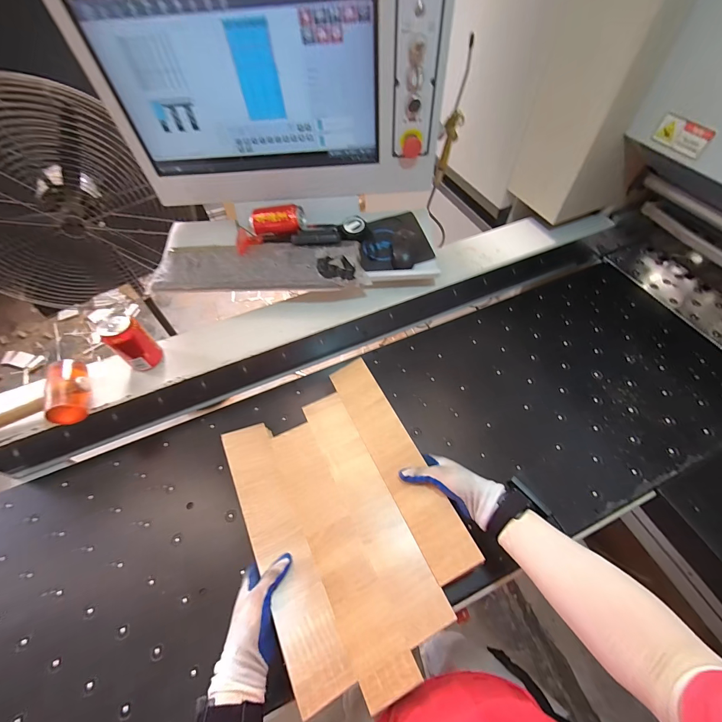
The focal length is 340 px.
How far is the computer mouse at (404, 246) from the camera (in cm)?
75.1
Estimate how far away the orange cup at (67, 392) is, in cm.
61.4
